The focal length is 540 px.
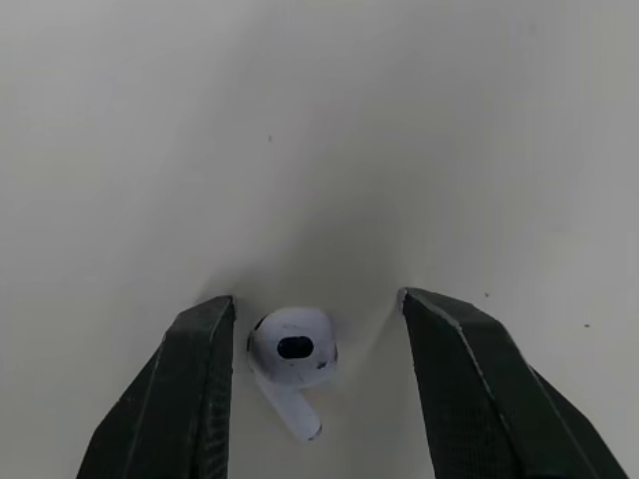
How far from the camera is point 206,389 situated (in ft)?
0.223

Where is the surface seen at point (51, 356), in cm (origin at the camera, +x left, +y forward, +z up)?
(5.2, 9.9, -2.3)

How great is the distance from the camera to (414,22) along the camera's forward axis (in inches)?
3.50

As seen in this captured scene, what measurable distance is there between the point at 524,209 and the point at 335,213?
35 millimetres

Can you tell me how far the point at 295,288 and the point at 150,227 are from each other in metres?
0.028

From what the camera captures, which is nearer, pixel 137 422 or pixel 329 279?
pixel 137 422

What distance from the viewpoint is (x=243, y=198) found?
0.094 metres

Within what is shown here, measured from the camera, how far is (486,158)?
0.096 metres

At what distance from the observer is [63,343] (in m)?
0.098

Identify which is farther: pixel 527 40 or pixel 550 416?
pixel 527 40

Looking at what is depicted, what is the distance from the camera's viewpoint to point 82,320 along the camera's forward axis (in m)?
0.097

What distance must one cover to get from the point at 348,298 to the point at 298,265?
0.038 ft

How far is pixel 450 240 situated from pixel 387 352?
0.024 meters

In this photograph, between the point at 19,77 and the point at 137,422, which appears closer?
the point at 137,422

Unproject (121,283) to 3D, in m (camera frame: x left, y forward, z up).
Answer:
(0.036, 0.096, -0.008)

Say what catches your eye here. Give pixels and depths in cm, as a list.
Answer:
- white earbud (290, 346): 10.2 cm

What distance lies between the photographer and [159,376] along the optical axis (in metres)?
0.069

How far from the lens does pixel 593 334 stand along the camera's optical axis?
4.31 inches
